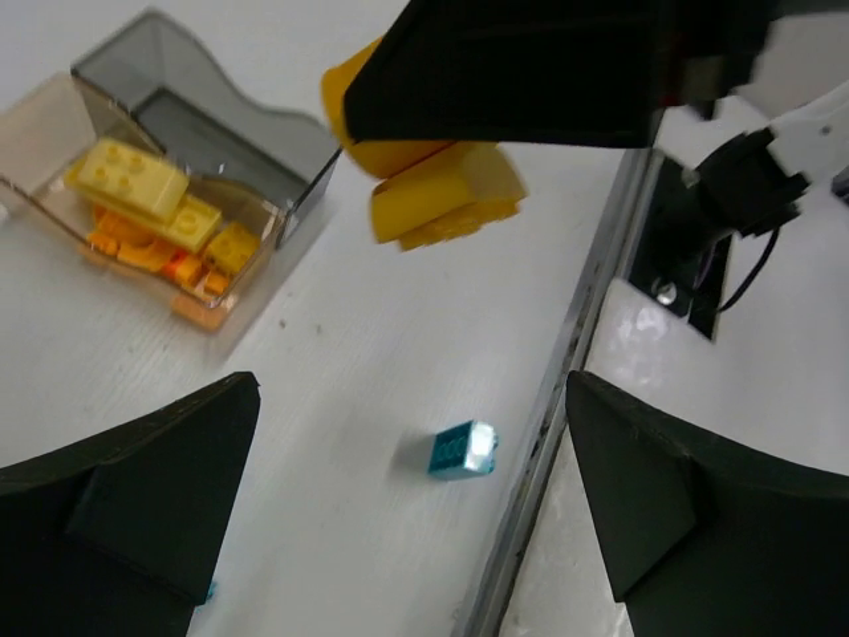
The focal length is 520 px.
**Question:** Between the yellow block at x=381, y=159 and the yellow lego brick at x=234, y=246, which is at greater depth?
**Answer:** the yellow lego brick

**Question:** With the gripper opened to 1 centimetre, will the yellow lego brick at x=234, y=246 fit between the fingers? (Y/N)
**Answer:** N

